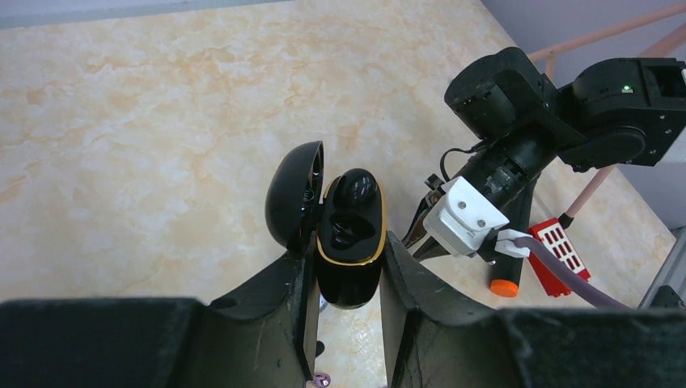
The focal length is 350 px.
Which sits closer to the camera, the black earbud at (358,187) or the red block, in this frame?
The black earbud.
